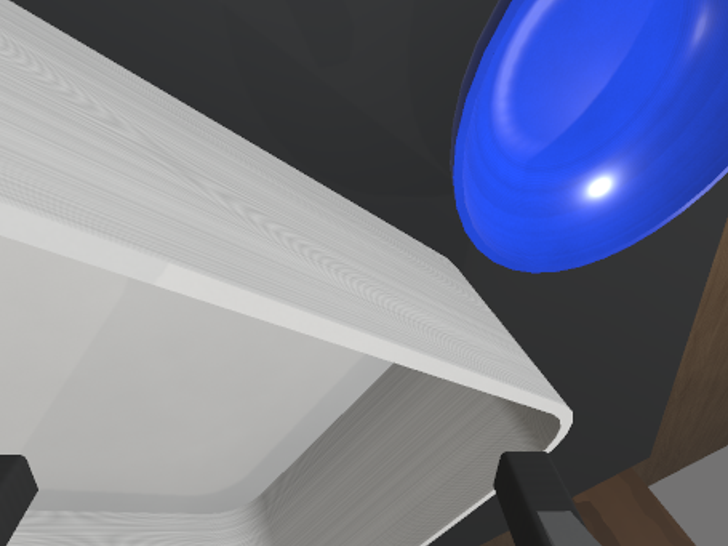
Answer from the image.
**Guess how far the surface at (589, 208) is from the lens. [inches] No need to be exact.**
about 8 in

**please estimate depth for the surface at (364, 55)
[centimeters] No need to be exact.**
about 15 cm

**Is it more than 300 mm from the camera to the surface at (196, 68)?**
no

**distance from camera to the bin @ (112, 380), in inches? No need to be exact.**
about 8 in

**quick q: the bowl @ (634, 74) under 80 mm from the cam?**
no

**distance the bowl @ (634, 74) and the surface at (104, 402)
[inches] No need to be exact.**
about 9 in

